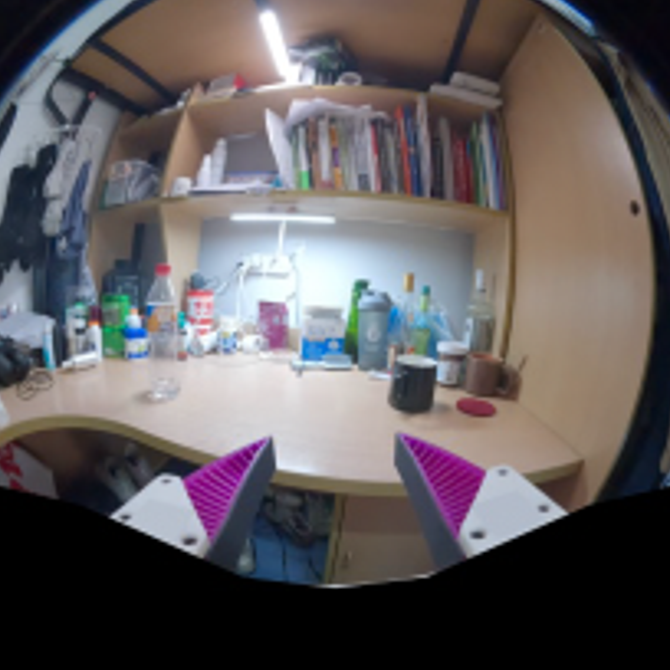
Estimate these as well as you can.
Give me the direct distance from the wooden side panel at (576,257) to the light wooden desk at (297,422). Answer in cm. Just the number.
61.2

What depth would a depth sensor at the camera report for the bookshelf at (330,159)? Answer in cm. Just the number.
66.4

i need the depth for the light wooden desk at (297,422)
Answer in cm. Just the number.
47.0

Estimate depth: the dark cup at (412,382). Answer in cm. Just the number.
53.7

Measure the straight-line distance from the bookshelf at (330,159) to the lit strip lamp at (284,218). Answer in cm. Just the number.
21.5

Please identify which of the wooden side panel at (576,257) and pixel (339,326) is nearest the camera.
wooden side panel at (576,257)

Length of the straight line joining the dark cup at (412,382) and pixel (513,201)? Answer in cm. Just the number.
56.8

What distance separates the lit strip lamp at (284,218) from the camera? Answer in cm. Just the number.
76.5

